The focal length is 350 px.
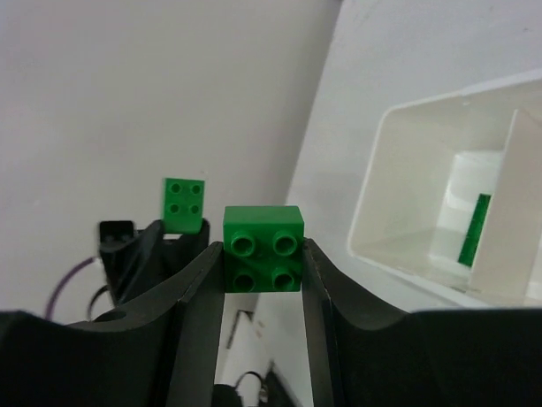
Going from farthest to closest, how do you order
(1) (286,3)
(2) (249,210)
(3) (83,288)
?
(1) (286,3) → (3) (83,288) → (2) (249,210)

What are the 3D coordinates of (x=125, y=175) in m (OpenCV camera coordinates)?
(-0.272, -0.052, 0.654)

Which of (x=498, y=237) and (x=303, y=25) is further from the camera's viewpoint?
(x=303, y=25)

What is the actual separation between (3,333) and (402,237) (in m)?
0.338

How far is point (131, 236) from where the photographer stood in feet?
1.307

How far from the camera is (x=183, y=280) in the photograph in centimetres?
9.9

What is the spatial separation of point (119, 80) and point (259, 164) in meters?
0.307

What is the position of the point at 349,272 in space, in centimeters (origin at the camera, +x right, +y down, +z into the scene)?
(10.4, 9.2, 46.1)

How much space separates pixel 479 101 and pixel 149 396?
0.265 meters

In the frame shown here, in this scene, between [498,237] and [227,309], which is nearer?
[498,237]

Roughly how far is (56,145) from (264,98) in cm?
39.7

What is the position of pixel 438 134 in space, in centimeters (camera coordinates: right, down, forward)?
(15.8, -6.5, 32.4)

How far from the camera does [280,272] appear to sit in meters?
0.133

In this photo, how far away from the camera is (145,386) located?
61 mm

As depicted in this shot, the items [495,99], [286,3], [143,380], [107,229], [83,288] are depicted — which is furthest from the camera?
[286,3]

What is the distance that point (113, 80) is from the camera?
623mm

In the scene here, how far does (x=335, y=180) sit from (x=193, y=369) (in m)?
0.482

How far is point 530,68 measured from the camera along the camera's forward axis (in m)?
0.296

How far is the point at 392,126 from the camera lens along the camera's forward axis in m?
0.320

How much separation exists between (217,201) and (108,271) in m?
0.412

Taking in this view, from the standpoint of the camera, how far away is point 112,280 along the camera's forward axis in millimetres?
312

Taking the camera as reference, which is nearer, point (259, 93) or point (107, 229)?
point (107, 229)

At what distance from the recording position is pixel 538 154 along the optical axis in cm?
23.6
